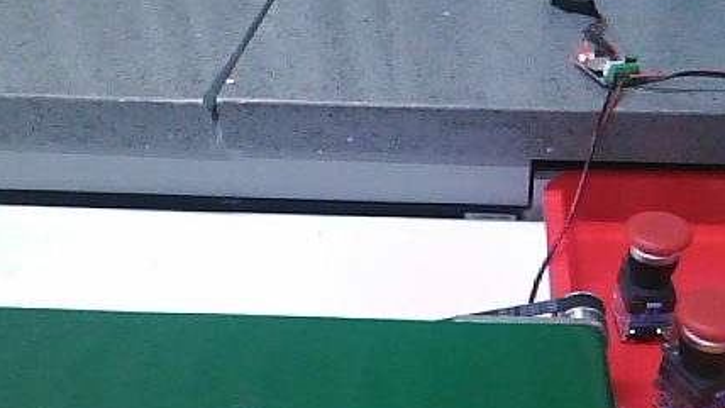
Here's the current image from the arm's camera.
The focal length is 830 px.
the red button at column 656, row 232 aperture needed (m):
0.035
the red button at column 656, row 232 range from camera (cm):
47.1
